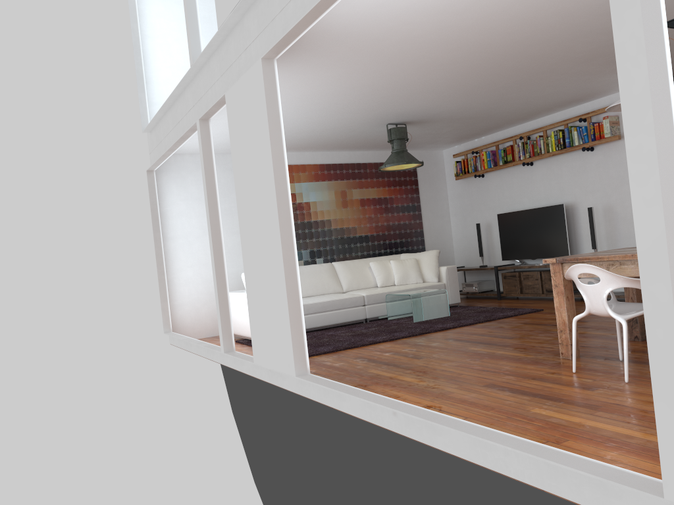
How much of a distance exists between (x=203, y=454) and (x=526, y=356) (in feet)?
17.5

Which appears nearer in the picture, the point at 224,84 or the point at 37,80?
the point at 224,84

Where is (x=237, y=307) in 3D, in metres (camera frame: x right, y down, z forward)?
(-1.20, 0.67, 7.07)

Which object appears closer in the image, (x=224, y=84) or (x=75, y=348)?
(x=224, y=84)

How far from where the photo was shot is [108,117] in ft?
28.5

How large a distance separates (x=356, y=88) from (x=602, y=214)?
378 centimetres

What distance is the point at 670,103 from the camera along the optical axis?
1.57 meters

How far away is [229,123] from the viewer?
447 cm

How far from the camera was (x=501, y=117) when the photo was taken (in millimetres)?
7744

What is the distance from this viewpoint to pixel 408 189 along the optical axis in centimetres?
958

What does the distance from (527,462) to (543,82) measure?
4.98 meters

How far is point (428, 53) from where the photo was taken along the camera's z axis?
4.83 meters

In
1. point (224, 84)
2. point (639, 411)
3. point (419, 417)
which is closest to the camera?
point (419, 417)

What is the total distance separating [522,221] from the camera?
27.2ft

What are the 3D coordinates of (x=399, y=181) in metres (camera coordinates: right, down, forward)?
(1.02, -1.15, 9.52)

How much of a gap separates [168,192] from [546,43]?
501 centimetres

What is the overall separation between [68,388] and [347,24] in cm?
613

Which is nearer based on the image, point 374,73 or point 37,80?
point 374,73

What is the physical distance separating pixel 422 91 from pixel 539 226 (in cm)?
307

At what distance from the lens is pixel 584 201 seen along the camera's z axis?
7584 millimetres

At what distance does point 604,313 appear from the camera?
3592 millimetres

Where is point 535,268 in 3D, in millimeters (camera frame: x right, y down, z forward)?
(2863, 233, 8422)

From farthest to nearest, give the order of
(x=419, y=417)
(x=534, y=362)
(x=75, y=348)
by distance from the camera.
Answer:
(x=75, y=348) → (x=534, y=362) → (x=419, y=417)
